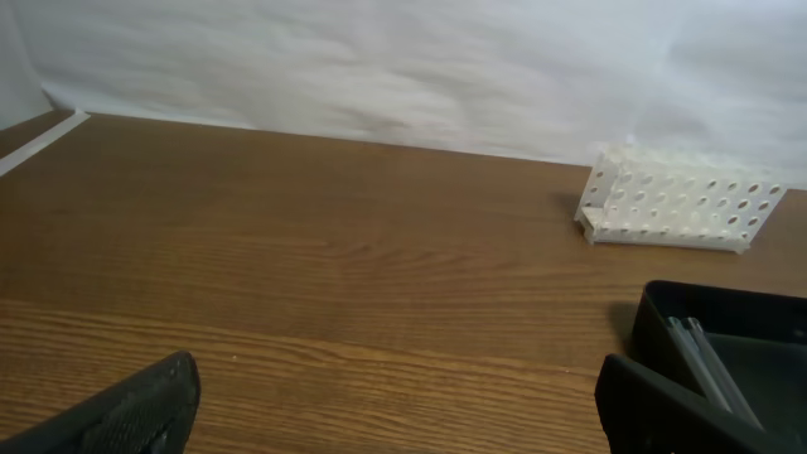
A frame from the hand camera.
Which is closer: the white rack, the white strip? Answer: The white rack.
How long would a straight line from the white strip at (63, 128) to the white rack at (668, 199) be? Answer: About 0.775 m.
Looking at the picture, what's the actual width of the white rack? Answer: About 0.100 m.
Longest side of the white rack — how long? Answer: About 0.196 m.
